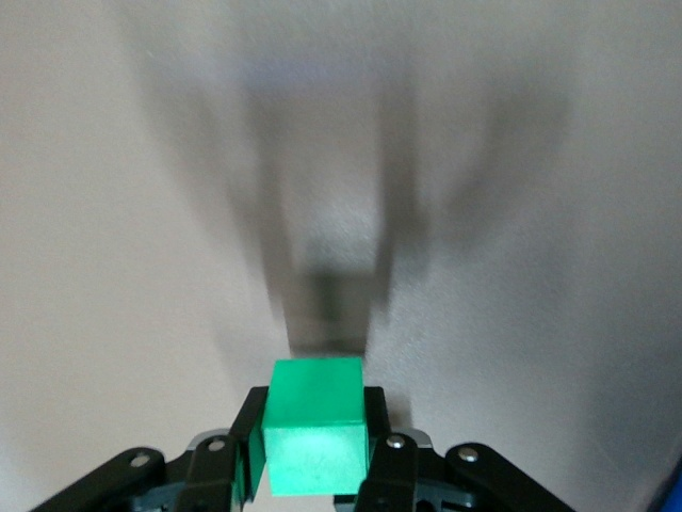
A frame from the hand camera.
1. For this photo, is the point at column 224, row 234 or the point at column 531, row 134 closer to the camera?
The closer one is the point at column 531, row 134.
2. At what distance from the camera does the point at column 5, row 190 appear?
Maybe 16.2 centimetres.
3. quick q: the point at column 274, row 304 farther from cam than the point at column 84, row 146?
yes
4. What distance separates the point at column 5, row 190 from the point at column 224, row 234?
Looks like 8.8 centimetres.
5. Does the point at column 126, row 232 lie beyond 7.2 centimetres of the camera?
yes
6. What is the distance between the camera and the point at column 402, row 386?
Approximately 19.9 centimetres.
